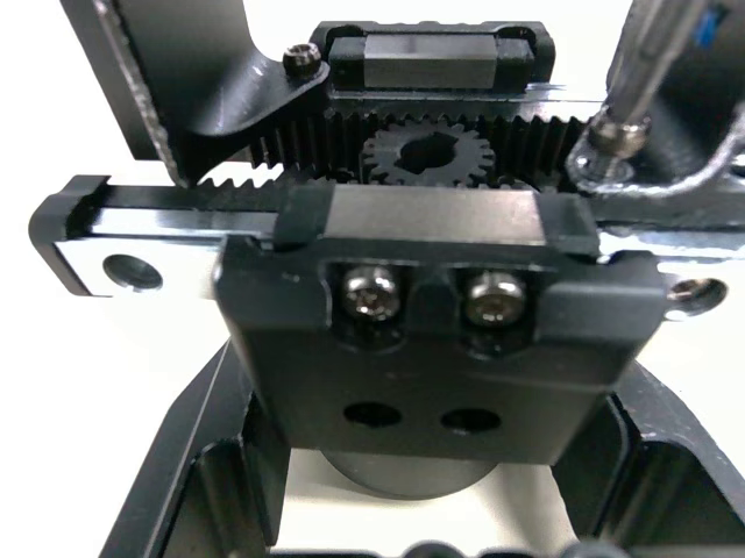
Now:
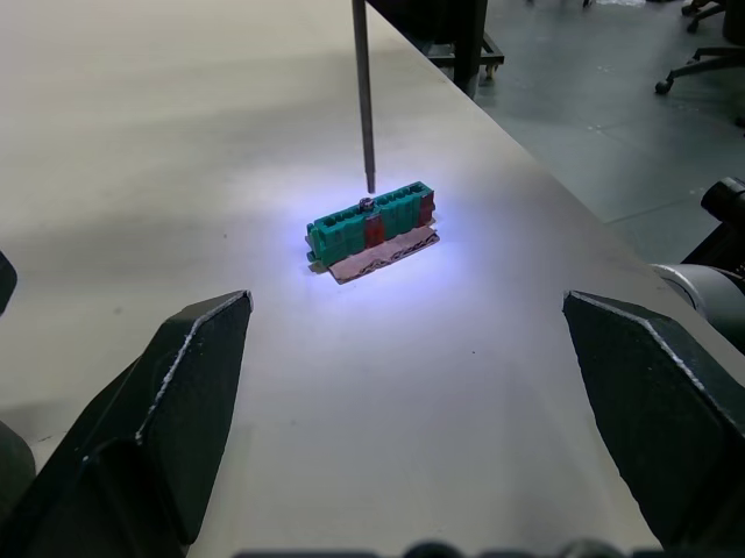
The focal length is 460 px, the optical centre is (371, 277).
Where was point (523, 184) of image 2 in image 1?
out of view
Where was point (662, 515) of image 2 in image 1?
on the gripper
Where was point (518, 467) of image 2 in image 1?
out of view
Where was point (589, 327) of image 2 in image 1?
on the gripper
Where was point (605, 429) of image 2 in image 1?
on the gripper
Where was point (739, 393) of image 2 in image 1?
on the gripper
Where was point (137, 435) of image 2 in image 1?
on the gripper
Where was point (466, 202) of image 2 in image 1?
out of view
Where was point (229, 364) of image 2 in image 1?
on the gripper
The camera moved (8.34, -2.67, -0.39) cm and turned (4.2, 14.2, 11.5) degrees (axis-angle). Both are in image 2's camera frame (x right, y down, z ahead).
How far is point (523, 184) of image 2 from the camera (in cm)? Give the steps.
Match in image 1: out of view, so can't triangulate
Depth by eye ≈ 18.5 cm
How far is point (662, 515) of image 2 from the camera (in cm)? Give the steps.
Match in image 1: it moves with the camera, so can't triangulate
Depth by eye ≈ 6.9 cm
